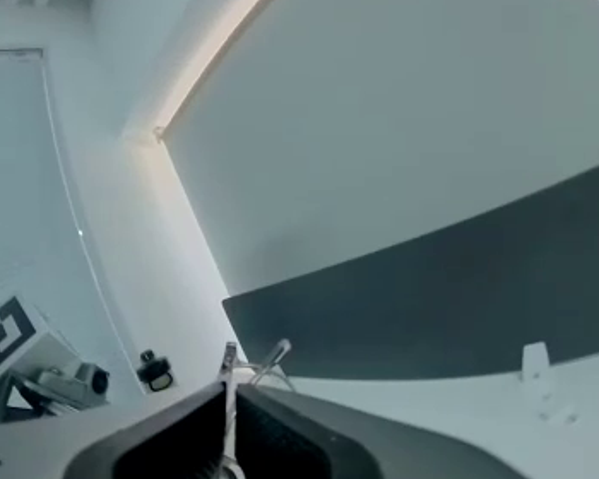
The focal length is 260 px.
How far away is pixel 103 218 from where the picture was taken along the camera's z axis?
2.179 feet

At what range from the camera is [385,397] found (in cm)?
41.9

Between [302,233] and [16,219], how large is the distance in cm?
86.3

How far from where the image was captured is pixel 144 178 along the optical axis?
800 millimetres

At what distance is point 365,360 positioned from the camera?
1.546ft

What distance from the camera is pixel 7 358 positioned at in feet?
0.246

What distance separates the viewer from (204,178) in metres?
0.803

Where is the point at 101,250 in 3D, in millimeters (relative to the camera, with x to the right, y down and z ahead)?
(-600, 29, 637)

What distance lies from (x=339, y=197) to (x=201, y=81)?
1.911ft

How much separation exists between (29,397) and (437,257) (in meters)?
0.452

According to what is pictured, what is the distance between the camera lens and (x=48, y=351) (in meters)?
0.098

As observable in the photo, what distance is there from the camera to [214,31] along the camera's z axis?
60.7 centimetres

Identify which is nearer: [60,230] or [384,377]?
[384,377]

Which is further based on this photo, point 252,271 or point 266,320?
point 252,271

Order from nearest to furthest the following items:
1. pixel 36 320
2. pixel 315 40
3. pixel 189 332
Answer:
pixel 36 320, pixel 315 40, pixel 189 332

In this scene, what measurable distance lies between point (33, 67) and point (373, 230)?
136.1 centimetres

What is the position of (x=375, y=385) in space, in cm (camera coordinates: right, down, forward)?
(15.7, 27.5, 46.2)

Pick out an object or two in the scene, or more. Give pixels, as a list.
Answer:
- glasses (225, 459)
